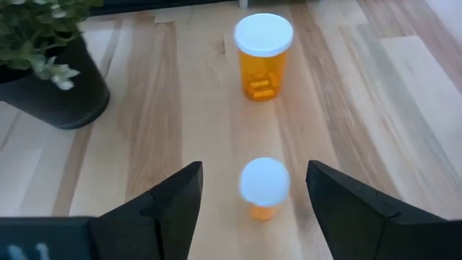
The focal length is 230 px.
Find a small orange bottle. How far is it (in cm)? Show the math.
Pixel: (263, 188)
Opposite edges: (244, 198), (289, 176)
Size in pixels = sqrt((289 - 244)^2 + (198 - 176)^2) = 50 px
True size: about 2.7 cm
Distance = focal length * true size / size in pixels = 230 * 2.7 / 50 = 12.4 cm
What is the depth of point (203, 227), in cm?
17.5
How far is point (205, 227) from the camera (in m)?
0.175
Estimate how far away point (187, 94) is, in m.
0.242
